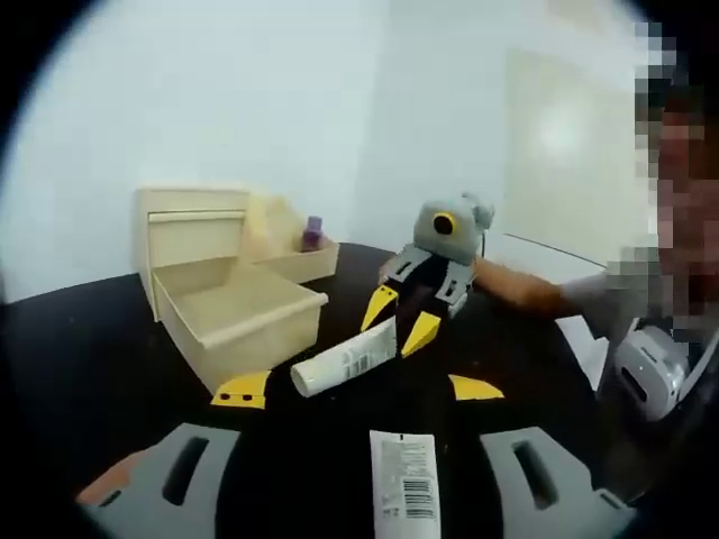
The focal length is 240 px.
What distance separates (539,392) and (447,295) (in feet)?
0.521

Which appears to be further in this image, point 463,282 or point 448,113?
point 448,113

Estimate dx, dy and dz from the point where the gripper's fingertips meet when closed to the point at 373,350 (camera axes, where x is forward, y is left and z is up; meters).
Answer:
(0.060, -0.011, -0.014)

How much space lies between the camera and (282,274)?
35.5 cm

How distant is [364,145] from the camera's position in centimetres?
78.2

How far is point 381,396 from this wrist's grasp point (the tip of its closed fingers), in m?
0.076

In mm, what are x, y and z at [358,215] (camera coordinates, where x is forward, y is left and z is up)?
(854, 16, 204)

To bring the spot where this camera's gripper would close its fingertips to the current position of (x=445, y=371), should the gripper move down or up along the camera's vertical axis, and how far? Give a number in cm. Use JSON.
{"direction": "down", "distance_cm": 5.3}

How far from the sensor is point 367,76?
65.7 centimetres

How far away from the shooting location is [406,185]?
0.754m

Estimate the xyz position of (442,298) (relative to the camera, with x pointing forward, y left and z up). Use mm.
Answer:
(228, -79, -27)

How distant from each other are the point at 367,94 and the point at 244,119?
0.531 meters

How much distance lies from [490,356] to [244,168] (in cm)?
55.8

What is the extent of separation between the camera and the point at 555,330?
0.345m

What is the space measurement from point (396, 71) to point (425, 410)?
992 millimetres

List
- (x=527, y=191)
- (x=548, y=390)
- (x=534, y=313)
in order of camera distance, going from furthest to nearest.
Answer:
(x=527, y=191), (x=534, y=313), (x=548, y=390)

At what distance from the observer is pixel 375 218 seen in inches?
32.60

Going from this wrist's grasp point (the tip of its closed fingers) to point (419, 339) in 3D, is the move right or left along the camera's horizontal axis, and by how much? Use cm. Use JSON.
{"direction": "right", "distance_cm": 5.2}

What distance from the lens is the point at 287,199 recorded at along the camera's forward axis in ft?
1.897

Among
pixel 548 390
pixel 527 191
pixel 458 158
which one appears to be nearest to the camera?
pixel 548 390

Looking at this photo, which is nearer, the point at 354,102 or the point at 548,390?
the point at 548,390

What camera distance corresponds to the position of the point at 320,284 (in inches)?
16.41

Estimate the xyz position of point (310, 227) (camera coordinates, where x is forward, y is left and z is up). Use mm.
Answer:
(432, 98, 81)

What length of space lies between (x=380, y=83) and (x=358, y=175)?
391mm

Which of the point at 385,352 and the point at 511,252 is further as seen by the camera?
the point at 511,252

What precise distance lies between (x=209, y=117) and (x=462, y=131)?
0.703 meters

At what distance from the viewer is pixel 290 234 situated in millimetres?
439
